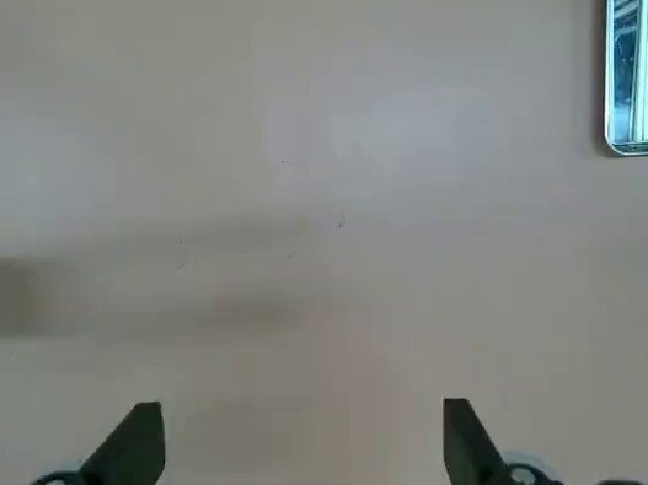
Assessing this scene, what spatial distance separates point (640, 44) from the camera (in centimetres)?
53.5

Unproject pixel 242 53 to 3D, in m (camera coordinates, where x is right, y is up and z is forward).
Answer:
(-0.093, 0.218, 0.544)

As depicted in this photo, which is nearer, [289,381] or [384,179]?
[384,179]

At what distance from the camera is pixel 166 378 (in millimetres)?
601

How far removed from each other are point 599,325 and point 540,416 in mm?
138

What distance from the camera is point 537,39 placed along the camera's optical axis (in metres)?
0.54

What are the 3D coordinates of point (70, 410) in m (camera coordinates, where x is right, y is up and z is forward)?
(-0.321, -0.213, 0.608)

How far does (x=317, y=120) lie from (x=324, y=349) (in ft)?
0.91

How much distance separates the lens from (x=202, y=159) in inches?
22.11

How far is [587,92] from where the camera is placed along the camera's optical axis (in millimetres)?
546

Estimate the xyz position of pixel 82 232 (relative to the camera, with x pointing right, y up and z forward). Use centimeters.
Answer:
(-29.0, 1.2, 57.5)

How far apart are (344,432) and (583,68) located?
529 millimetres

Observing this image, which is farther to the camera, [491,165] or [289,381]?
[289,381]

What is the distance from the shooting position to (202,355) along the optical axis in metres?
0.60

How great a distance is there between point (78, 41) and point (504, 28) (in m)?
0.49

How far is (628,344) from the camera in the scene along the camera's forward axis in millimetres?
588

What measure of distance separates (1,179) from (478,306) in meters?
0.59

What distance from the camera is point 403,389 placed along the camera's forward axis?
60.0 cm

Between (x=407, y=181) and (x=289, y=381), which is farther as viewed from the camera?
(x=289, y=381)

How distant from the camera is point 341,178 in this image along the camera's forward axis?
56.3 cm

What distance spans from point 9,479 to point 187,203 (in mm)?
432
